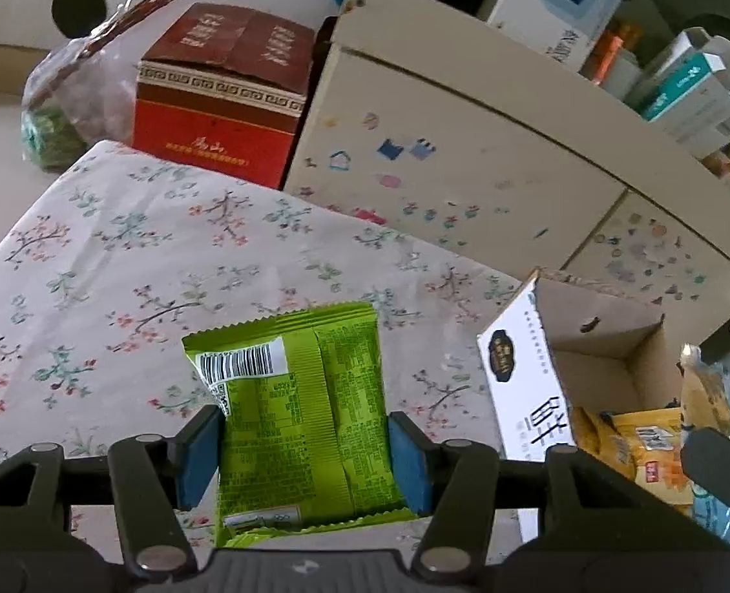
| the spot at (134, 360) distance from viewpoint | 25.6 cm. |
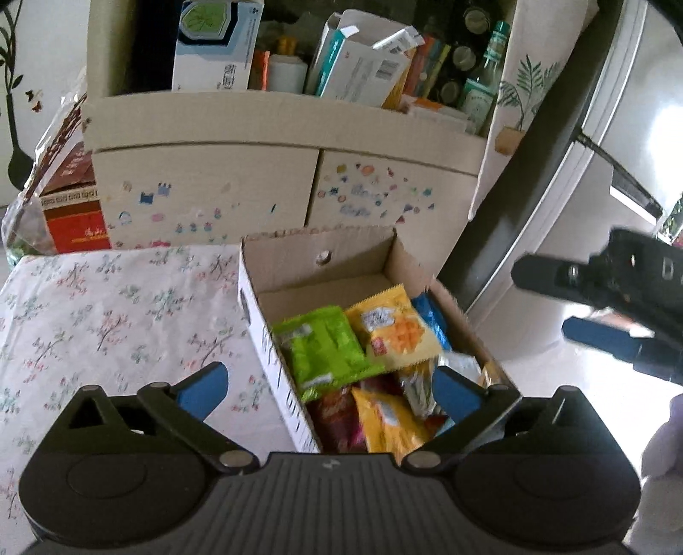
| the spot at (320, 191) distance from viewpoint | 36.3 cm. |
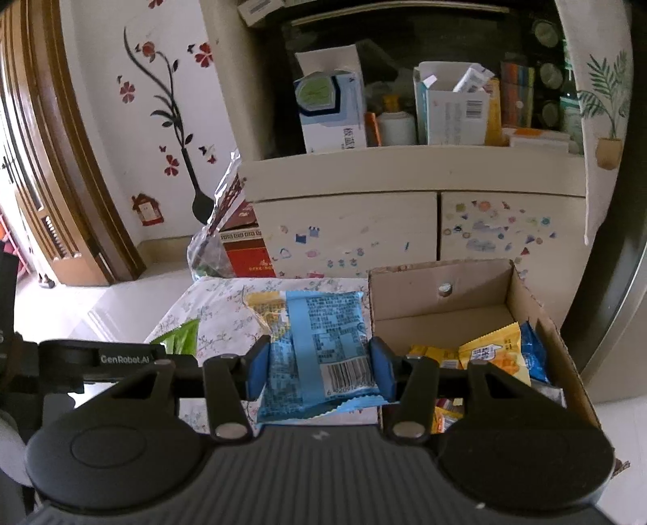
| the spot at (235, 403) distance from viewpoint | 6.7 cm. |
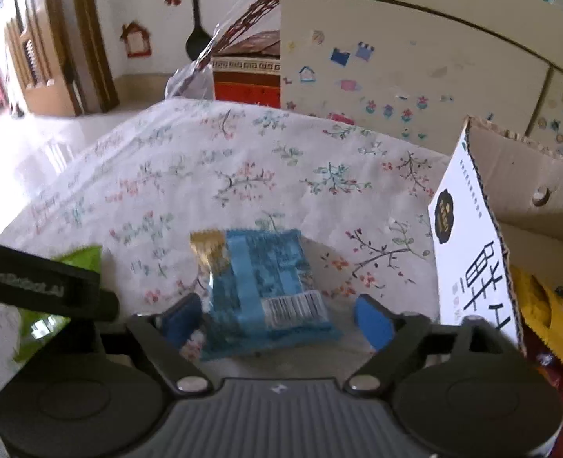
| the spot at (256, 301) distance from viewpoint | 13.9 cm. |
